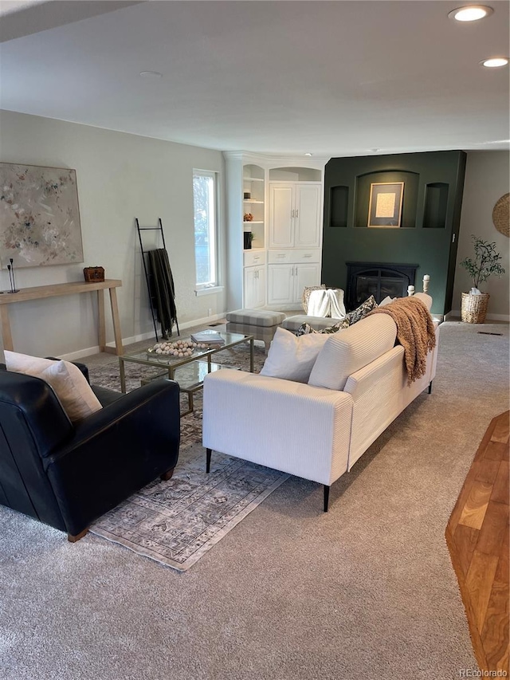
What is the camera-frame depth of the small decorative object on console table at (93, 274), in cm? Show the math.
Opposite edges: (83, 274), (104, 274)
Actual span across the view ≈ 22.2 cm
Span in the image = 104 - 83 = 21 px
Focal length ≈ 490 px
Distance = focal length × actual span / span in the image = 490 × 22.2 / 21 = 518.0 cm
